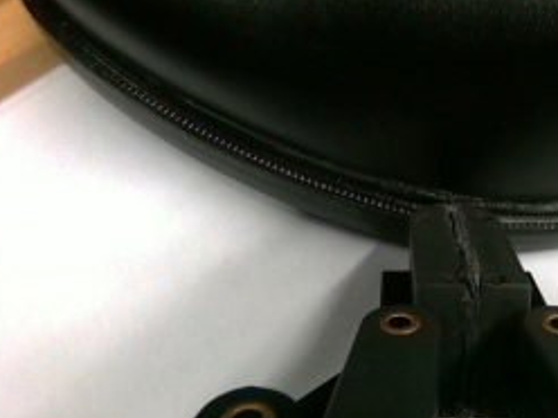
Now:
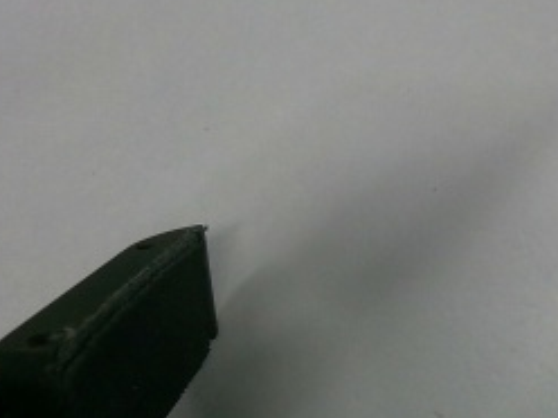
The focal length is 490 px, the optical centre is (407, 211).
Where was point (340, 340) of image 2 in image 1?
out of view
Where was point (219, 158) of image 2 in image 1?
out of view
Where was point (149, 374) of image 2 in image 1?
on the gripper
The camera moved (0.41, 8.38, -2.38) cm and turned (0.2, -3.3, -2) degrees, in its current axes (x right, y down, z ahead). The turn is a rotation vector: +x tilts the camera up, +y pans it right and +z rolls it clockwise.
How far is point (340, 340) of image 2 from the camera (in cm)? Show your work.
Match in image 1: out of view, so can't triangulate
Estimated depth ~ 10.4 cm
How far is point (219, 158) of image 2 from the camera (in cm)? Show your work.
Match in image 1: out of view, so can't triangulate
Estimated depth ~ 12.3 cm
